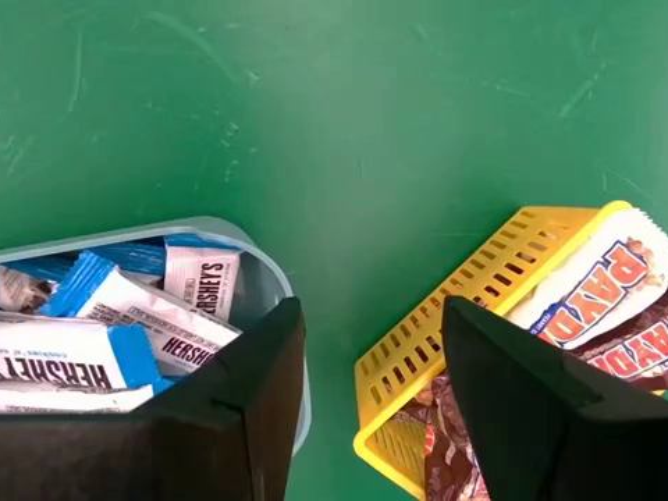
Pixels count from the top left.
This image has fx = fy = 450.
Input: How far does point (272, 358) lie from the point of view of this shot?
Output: 74 millimeters.
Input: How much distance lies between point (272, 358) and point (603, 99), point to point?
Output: 235 millimeters.
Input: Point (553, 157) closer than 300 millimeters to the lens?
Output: Yes.
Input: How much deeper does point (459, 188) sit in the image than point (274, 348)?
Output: 150 millimeters.
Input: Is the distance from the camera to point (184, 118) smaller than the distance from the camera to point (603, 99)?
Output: Yes.
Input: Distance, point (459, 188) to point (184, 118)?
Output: 133 millimeters.
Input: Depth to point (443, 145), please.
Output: 218 millimeters.
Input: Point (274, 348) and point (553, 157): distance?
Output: 210 millimeters.
